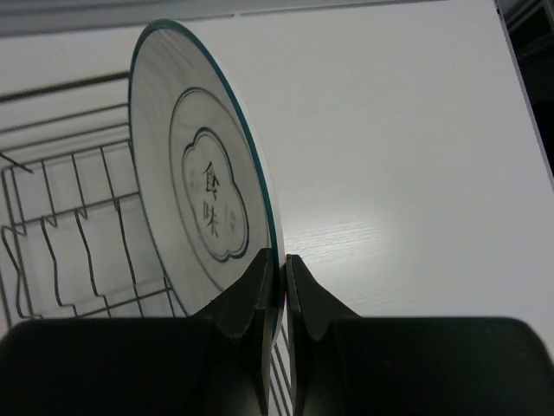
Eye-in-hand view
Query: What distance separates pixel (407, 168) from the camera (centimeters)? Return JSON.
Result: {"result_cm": 44.2}
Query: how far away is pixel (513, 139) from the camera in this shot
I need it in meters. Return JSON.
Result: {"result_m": 0.477}
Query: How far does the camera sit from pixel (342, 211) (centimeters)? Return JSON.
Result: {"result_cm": 41.8}
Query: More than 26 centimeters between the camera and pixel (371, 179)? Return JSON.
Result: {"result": true}
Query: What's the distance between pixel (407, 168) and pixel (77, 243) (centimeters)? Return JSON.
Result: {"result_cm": 40.3}
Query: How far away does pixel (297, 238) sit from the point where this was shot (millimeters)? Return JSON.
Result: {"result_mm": 404}
